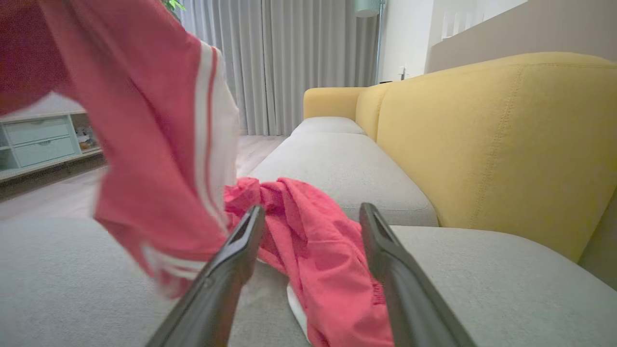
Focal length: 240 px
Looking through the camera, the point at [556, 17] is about 24.5 inches away.
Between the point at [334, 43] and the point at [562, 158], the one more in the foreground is the point at [562, 158].
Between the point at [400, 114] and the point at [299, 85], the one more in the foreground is the point at [400, 114].
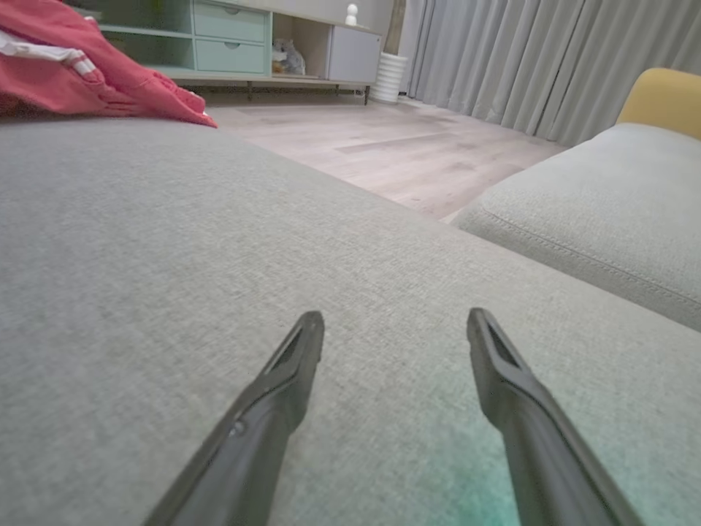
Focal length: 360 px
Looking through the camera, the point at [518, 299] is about 6.8 inches away.
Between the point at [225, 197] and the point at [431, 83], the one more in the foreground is the point at [225, 197].
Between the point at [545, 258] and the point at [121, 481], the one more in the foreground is the point at [121, 481].
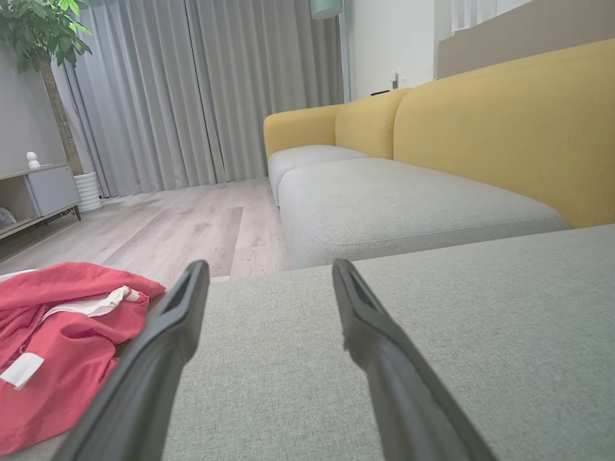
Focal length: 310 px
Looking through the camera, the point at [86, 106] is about 125.6 inches away.
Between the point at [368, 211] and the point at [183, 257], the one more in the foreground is the point at [368, 211].
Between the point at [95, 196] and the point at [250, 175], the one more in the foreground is the point at [95, 196].
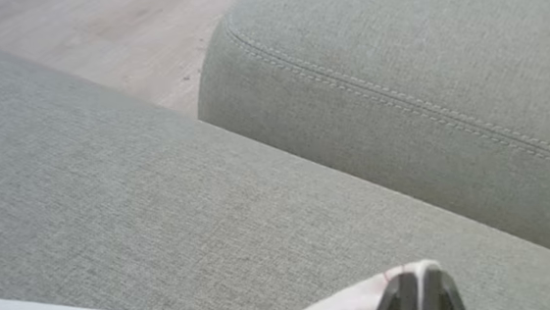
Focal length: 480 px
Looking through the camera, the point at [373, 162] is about 14.8 inches away.
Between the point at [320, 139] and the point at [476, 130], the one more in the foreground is the point at [476, 130].
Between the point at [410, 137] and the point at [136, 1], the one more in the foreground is the point at [410, 137].
